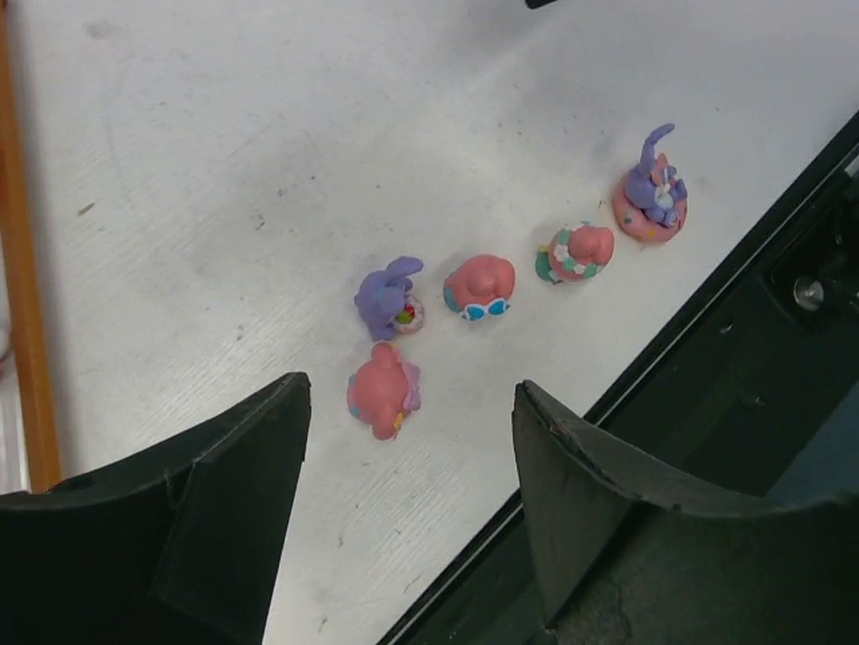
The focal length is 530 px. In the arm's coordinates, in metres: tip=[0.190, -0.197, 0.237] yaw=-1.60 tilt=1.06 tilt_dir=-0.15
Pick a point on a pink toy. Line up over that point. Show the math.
Pink toy: at (383, 395)
Where the gripper would land: (362, 402)
Offset right in the picture ~ 0.011 m
Offset up in the picture ~ 0.004 m
Picture right, in the arm's axes = (cos(yaw), sin(yaw)) = (cos(-1.60), sin(-1.60)) = (-0.029, -1.000)
Picture up, in the arm's axes = (-sin(yaw), cos(yaw)) = (1.000, -0.029)
Move = offset right * picture right + offset up * picture up = 0.011 * (-0.029, -1.000) + 0.004 * (1.000, -0.029) = (0.004, -0.011) m
Goal = tip + move = (0.190, -0.197) + (0.004, -0.011) = (0.194, -0.208) m
Distance to move = sqrt(0.004**2 + (-0.011)**2) = 0.012 m
Lined up to begin with (within 0.02 m)? 0.012 < 0.02, so yes
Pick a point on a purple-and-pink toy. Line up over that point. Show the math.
Purple-and-pink toy: at (389, 309)
Where the gripper would land: (362, 402)
Offset right in the picture ~ 0.012 m
Offset up in the picture ~ 0.051 m
Picture right, in the arm's axes = (cos(yaw), sin(yaw)) = (cos(-1.60), sin(-1.60)) = (-0.029, -1.000)
Picture up, in the arm's axes = (-sin(yaw), cos(yaw)) = (1.000, -0.029)
Move = offset right * picture right + offset up * picture up = 0.012 * (-0.029, -1.000) + 0.051 * (1.000, -0.029) = (0.051, -0.013) m
Goal = tip + move = (0.190, -0.197) + (0.051, -0.013) = (0.241, -0.210) m
Distance to move = sqrt(0.051**2 + (-0.013)**2) = 0.053 m
Lined up to begin with (within 0.02 m)? 0.053 >= 0.02, so no
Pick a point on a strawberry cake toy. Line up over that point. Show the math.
Strawberry cake toy: at (580, 251)
Where the gripper would land: (362, 402)
Offset right in the picture ~ 0.137 m
Offset up in the picture ~ 0.099 m
Picture right, in the arm's axes = (cos(yaw), sin(yaw)) = (cos(-1.60), sin(-1.60)) = (-0.029, -1.000)
Picture up, in the arm's axes = (-sin(yaw), cos(yaw)) = (1.000, -0.029)
Move = offset right * picture right + offset up * picture up = 0.137 * (-0.029, -1.000) + 0.099 * (1.000, -0.029) = (0.095, -0.140) m
Goal = tip + move = (0.190, -0.197) + (0.095, -0.140) = (0.285, -0.337) m
Distance to move = sqrt(0.095**2 + (-0.140)**2) = 0.169 m
Lined up to begin with (within 0.02 m)? 0.169 >= 0.02, so no
